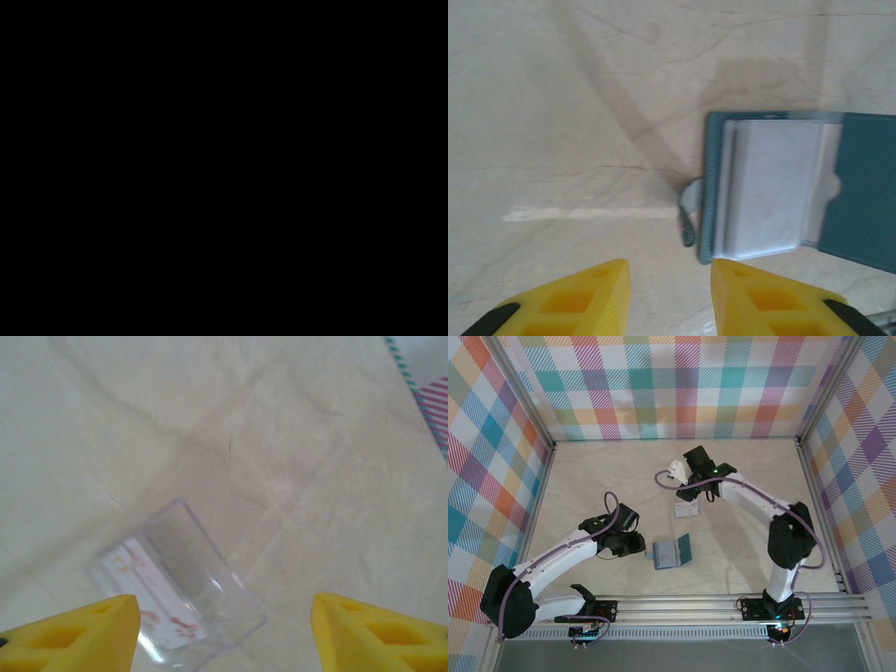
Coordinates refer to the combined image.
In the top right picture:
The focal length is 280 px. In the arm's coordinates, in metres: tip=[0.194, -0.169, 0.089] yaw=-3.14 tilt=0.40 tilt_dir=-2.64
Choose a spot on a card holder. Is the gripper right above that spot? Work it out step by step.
Card holder: pixel (777, 196)
Spot straight below the gripper: (624, 197)
Error right in the image ≈ 0.100 m
Error up in the image ≈ -0.008 m
Image right, in the arm's axes = (cos(yaw), sin(yaw)) = (cos(-3.14), sin(-3.14)) = (-1.000, -0.002)
Image up, in the arm's axes = (-sin(yaw), cos(yaw)) = (0.002, -1.000)
Move = error right · image right + error up · image up = 0.100 · (-1.000, -0.002) + (-0.008) · (0.002, -1.000) = (-0.100, 0.008) m
Target = tip + move = (0.194, -0.169) + (-0.100, 0.008) = (0.094, -0.161) m
Length of the move = √((-0.100)² + 0.008²) = 0.100 m
Lined up (within 0.02 m)? 0.100 ≥ 0.02, so no
